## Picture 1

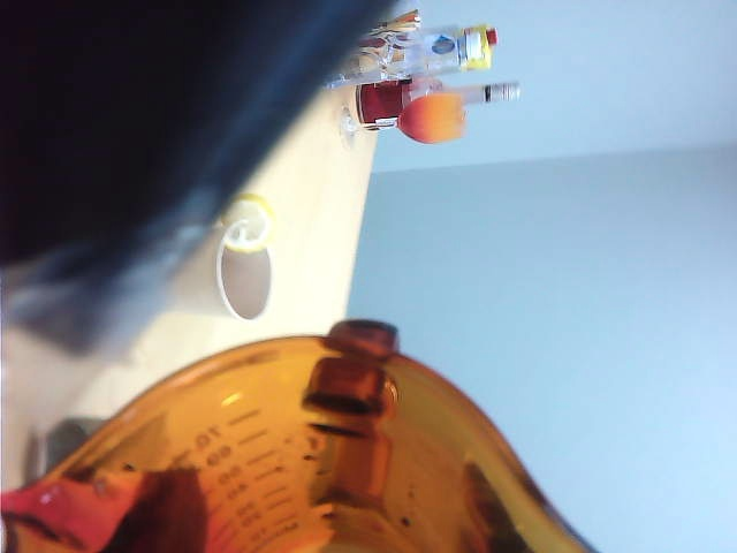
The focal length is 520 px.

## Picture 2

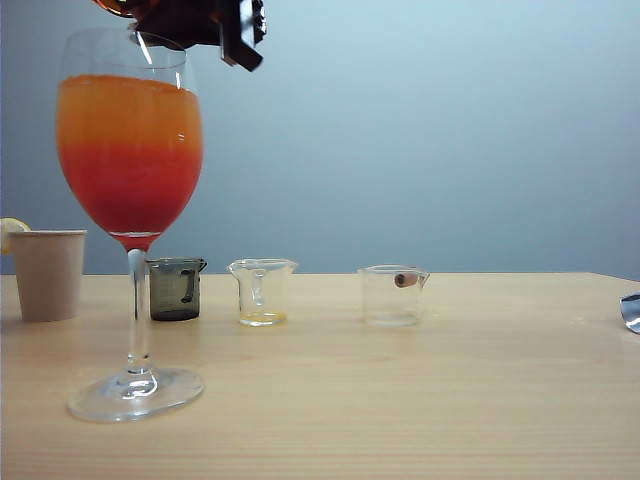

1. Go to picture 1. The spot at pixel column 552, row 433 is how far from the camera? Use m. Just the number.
1.6
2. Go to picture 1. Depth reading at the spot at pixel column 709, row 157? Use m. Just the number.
2.1
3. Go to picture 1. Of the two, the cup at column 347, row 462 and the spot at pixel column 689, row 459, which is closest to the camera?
cup at column 347, row 462
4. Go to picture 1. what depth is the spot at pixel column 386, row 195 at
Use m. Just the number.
2.5
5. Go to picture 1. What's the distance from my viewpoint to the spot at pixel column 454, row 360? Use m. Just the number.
1.9
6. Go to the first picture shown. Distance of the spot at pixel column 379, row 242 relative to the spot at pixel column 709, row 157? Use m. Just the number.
1.4
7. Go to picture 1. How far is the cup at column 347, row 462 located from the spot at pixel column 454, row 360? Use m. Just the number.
1.9
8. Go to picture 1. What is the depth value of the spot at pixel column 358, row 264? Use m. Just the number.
2.3
